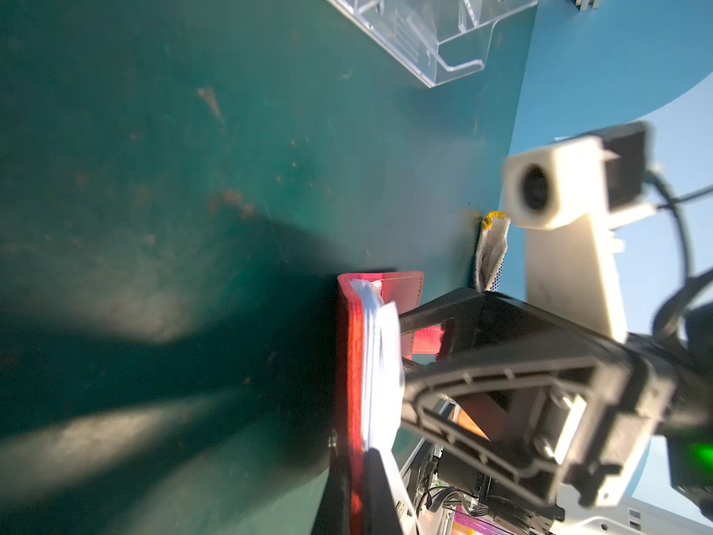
Prompt: From the camera, how far is the point at (x=298, y=472)?
Response: 5.4 inches

Prompt: How far is the point at (x=281, y=466) from me, looking through this camera?
Response: 4.9 inches

Prompt: How far is the point at (x=149, y=441) from me, looking through this camera?
Response: 2.9 inches

Prompt: Could you check if the point at (x=106, y=374) is closer to the camera than 2 inches?
Response: no

Prompt: Straight-line distance, the point at (x=106, y=374) to the point at (x=343, y=172)?
Response: 3.9 inches

Prompt: Length of the straight line joining the point at (x=281, y=466) and the point at (x=211, y=497)?
Response: 1.4 inches

Prompt: Compute the depth difference, the point at (x=343, y=172) minus the point at (x=211, y=497).
Response: 1.3 inches

